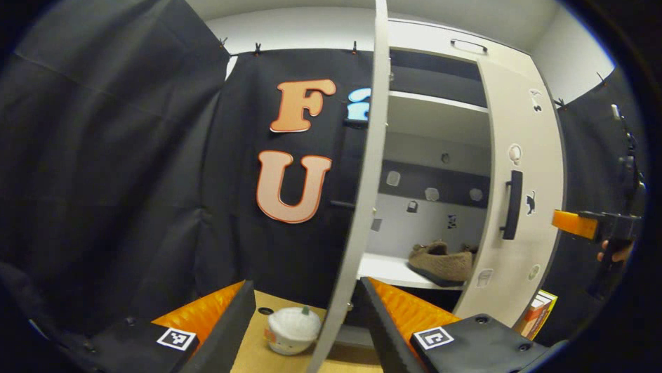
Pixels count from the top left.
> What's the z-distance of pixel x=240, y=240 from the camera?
0.914m, roughly.
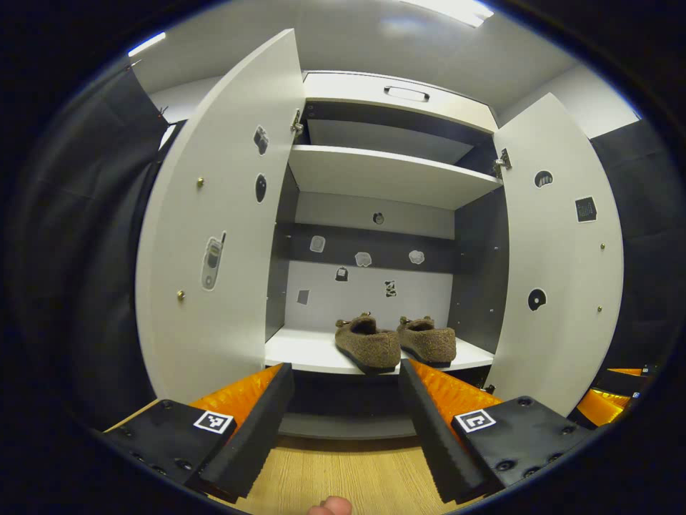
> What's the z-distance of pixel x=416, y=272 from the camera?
0.669m, roughly.
